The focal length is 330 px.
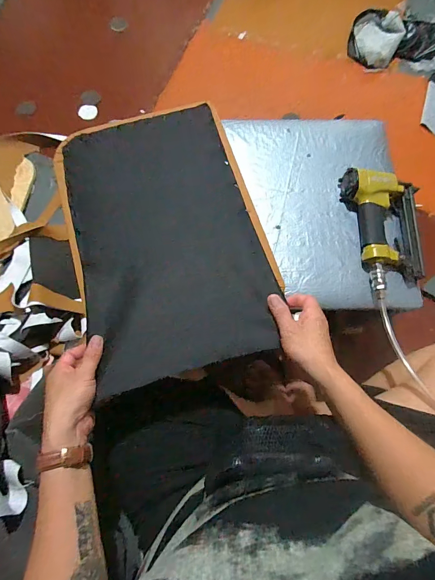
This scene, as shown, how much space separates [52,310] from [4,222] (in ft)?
1.041

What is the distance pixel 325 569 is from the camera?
27.4cm

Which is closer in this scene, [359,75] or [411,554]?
[411,554]

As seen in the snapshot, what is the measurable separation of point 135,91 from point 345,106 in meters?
0.655

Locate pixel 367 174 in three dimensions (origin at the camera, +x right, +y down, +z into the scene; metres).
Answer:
(0.259, -0.200, 0.570)

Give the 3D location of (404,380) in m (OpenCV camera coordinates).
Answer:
(0.298, 0.145, 0.526)

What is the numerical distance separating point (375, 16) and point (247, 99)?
484mm

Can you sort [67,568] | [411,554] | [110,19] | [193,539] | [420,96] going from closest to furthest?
[411,554]
[193,539]
[67,568]
[420,96]
[110,19]

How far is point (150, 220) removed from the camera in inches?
22.95

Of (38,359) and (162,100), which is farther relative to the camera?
(162,100)

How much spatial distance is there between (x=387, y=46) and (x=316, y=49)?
0.697 feet

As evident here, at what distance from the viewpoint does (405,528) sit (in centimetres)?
28.3

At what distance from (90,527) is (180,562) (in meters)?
0.153

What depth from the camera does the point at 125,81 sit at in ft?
3.426

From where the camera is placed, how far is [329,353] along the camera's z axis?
44.4 cm

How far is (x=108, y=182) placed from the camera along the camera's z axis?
1.942 feet

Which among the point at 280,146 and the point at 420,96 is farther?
the point at 420,96

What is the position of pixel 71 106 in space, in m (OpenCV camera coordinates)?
(-0.441, -0.558, 1.001)

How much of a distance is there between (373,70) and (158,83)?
0.691m

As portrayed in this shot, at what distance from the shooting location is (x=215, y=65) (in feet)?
3.516

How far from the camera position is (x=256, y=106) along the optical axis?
1.011 m

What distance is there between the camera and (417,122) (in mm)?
994

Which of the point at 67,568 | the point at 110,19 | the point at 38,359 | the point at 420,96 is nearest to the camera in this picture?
the point at 67,568
